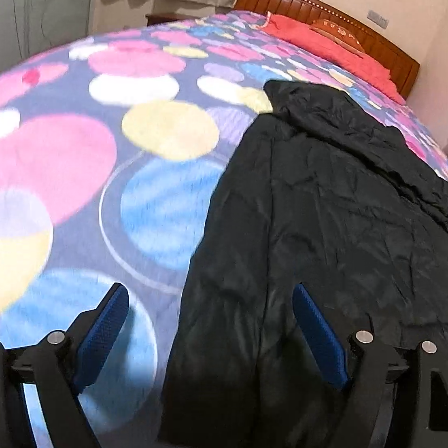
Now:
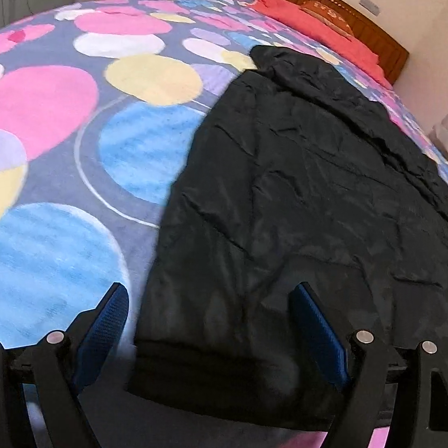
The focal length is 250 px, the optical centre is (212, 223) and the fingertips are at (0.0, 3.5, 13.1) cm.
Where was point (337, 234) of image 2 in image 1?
[348, 289]
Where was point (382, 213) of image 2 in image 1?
[395, 255]
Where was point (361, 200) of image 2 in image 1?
[374, 246]
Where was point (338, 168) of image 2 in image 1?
[352, 214]
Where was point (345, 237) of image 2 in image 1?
[356, 292]
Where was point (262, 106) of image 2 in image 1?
[277, 156]
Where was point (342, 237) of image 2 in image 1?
[352, 292]
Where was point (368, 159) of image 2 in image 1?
[383, 198]
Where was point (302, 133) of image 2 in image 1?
[317, 181]
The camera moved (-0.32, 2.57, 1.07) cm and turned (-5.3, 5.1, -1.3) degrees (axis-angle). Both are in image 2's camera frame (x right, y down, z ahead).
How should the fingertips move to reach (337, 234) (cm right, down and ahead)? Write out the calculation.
Match in image 1: (348, 289)
Lens distortion: too large to triangulate
Depth ≈ 14.3 cm
Right of the camera ≈ 7.8 cm
Down from the camera ≈ 0.7 cm
Offset = (right, down, depth) - fingertips = (7.8, 0.7, 14.3) - (0.0, 3.5, 13.1) = (7.8, -2.8, 1.2) cm
Between the fingers? no
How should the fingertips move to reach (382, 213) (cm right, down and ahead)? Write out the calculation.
Match in image 1: (395, 255)
Lens distortion: too large to triangulate
Depth ≈ 17.6 cm
Right of the camera ≈ 14.4 cm
Down from the camera ≈ -0.8 cm
Offset = (right, down, depth) - fingertips = (14.4, -0.8, 17.6) - (0.0, 3.5, 13.1) = (14.4, -4.3, 4.5) cm
Between the fingers? no
